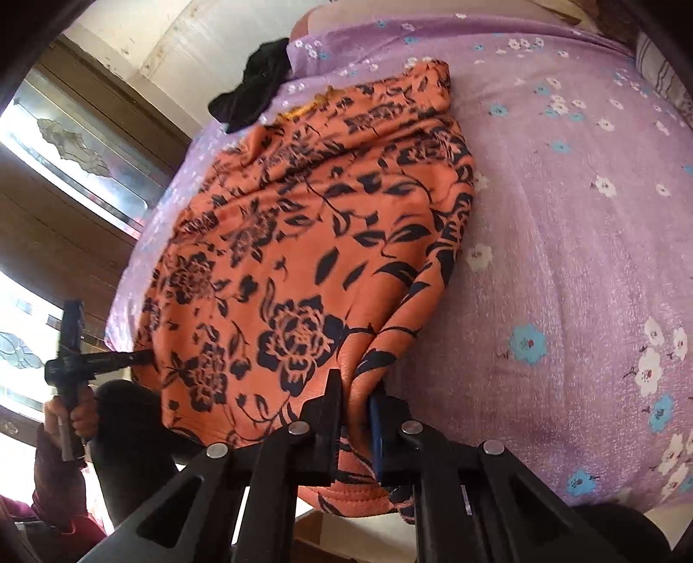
Of the surface at <190, 183> and the surface at <249, 405>, the camera is closer to the surface at <249, 405>.
Given the surface at <371, 303> and the surface at <404, 456>, the farther one from the lens is the surface at <371, 303>.
In the comparison between the surface at <141, 260> and the surface at <287, 210>, the closer to the camera is the surface at <287, 210>.
The z-distance from the camera to the surface at <133, 243> is 33in.
In the real scene, the surface at <371, 303> and the surface at <190, 183> are separated by 26in, point to point.
